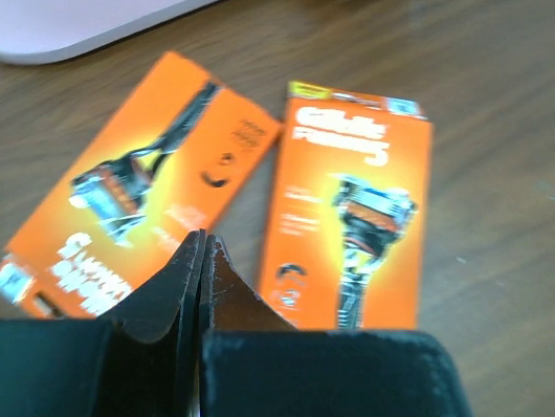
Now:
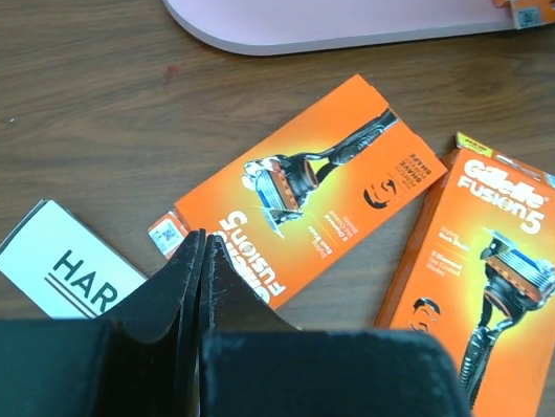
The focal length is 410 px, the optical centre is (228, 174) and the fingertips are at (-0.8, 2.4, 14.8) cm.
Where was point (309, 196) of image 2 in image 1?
[146, 195]
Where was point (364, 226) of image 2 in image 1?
[211, 209]
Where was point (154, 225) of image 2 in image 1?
out of view
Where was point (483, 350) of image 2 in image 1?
[356, 297]
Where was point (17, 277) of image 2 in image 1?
out of view
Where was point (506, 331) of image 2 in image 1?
[374, 271]
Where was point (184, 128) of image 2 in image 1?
[9, 159]
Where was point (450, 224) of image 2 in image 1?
[295, 181]
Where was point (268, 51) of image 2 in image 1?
[77, 51]
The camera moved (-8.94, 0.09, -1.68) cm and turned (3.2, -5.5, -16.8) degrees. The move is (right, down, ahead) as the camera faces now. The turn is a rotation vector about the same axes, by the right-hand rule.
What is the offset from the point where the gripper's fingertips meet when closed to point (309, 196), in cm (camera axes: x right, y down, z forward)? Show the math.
Match in image 1: (146, 195)
Lens distortion: small
Without the rotation = (146, 195) rotated by (-3.2, 5.5, 16.8) degrees = (180, 199)
Parallax in x = 180 - 309 = -129 px
Pixels from centre = 180 - 228 = -48 px
Depth = (focal length × move right - pixels from centre × move ahead) / parallax = (410 × (-8.94) - (-48) × (-1.68)) / (-129) = (-3665.4 - 80.64) / (-129) = -3746.04 / (-129) = 29.0 cm
Right of the camera = (x - centre x) × depth / focal length = (309 - 228) × 29.0 / 410 = 5.7 cm
Down from the camera = (y - centre y) × depth / focal length = (196 - 174) × 29.0 / 410 = 1.6 cm
From the fingertips = (right, down, depth) - fingertips = (5.7, 1.6, 29.0) - (-0.8, 2.4, 14.8) = (6.5, -0.8, 14.2) cm
Would closing now pinch that exact spot? no
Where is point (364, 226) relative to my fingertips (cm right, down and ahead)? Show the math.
Match in image 1: (211, 209)
Lens distortion: small
Without the rotation = (211, 209) rotated by (-3.2, 5.5, 16.8) degrees = (237, 231)
Parallax in x = 237 - 364 = -127 px
Pixels from centre = 237 - 228 = 9 px
Depth = (focal length × move right - pixels from centre × move ahead) / parallax = (410 × (-8.94) - 9 × (-1.68)) / (-127) = (-3665.4 - (-15.12)) / (-127) = -3650.28 / (-127) = 28.7 cm
Right of the camera = (x - centre x) × depth / focal length = (364 - 228) × 28.7 / 410 = 9.5 cm
Down from the camera = (y - centre y) × depth / focal length = (226 - 174) × 28.7 / 410 = 3.6 cm
From the fingertips = (right, down, depth) - fingertips = (9.5, 3.6, 28.7) - (-0.8, 2.4, 14.8) = (10.3, 1.2, 13.9) cm
Would closing now pinch that exact spot? no
